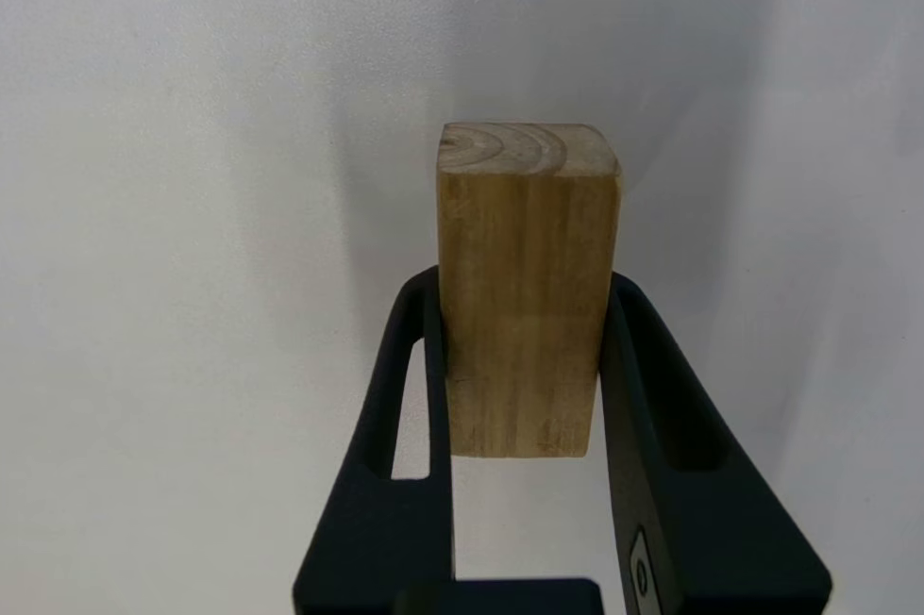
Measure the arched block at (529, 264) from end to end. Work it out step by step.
Physical size ≈ 6.4 cm
Edge pixels: (529, 124), (529, 457)
Size in pixels = 457 − 124 = 333 px
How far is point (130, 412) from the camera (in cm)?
16.3
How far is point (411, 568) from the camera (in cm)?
6.6
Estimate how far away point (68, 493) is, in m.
0.177
